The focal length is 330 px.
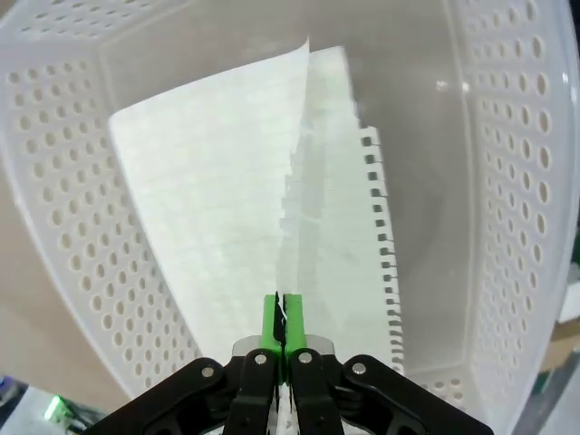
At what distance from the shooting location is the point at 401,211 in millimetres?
162

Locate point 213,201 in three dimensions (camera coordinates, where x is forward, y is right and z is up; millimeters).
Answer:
(176, -42, 12)

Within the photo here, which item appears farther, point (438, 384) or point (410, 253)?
point (438, 384)

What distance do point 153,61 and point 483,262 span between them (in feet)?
0.68

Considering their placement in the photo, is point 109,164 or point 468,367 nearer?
point 109,164

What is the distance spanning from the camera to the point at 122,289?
0.543 ft

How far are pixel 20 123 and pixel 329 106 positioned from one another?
0.14 m

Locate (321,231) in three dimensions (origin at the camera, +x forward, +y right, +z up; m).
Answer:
(0.173, 0.016, -0.004)

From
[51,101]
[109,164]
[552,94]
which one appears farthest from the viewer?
[109,164]

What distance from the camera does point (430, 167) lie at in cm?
15.0

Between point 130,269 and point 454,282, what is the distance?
0.19m

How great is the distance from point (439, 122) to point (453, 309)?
0.11 meters

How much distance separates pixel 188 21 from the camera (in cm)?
13.6

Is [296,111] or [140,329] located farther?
[140,329]

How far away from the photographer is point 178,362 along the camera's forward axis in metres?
0.20

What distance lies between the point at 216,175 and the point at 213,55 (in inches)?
2.44

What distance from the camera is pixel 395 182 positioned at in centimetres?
15.7

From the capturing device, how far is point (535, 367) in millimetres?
104

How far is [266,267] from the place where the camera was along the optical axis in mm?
188

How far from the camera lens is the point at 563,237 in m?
0.08

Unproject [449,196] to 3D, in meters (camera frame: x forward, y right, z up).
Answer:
(0.155, 0.080, 0.014)

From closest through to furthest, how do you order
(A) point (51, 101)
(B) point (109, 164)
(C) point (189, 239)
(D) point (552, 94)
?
(D) point (552, 94)
(A) point (51, 101)
(B) point (109, 164)
(C) point (189, 239)

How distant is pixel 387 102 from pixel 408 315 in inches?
4.92
